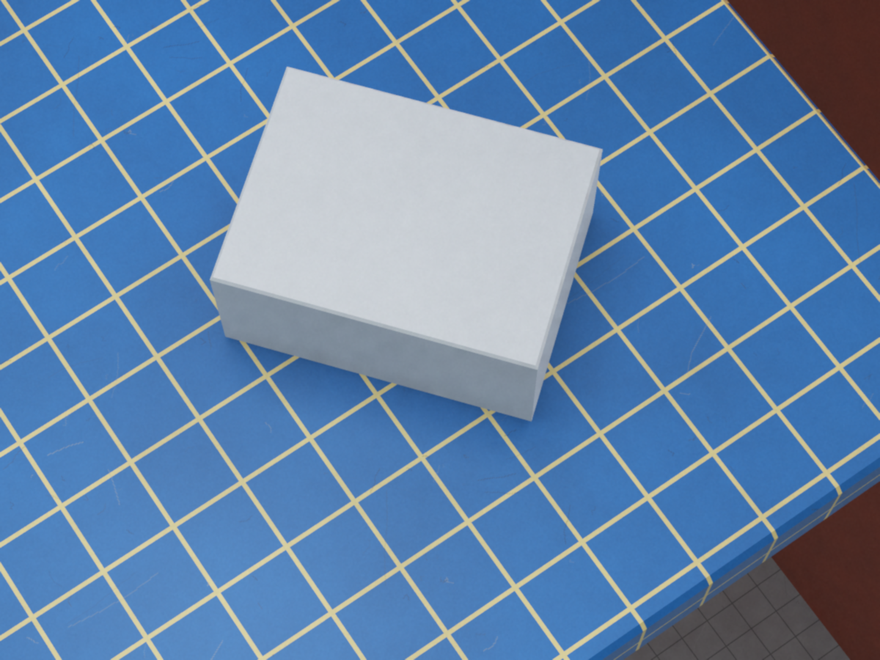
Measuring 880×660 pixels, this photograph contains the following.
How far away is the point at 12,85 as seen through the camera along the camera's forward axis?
2.133 feet

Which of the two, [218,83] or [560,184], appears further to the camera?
[218,83]

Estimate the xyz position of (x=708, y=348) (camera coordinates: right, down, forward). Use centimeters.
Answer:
(7.9, 0.6, 61.8)

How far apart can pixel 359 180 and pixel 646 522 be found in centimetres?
12.7

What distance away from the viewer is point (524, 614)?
1.933ft

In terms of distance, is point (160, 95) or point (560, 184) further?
point (160, 95)

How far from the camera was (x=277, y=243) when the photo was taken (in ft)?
1.906

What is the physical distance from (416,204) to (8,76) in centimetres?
15.0

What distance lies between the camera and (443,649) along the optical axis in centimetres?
58.6

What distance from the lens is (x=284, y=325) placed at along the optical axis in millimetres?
594

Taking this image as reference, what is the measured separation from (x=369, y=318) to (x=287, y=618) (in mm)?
89

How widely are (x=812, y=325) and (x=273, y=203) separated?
0.539 ft

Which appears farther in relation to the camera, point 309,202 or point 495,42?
point 495,42

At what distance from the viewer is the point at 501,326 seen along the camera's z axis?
0.572 m

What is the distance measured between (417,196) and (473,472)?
82 mm

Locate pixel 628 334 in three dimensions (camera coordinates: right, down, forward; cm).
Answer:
(5.6, 0.1, 61.9)

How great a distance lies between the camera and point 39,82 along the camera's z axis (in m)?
0.650

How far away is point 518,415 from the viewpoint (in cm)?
60.7

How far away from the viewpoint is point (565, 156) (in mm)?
590

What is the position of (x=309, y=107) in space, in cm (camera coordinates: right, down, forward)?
(-3.7, -6.3, 59.6)
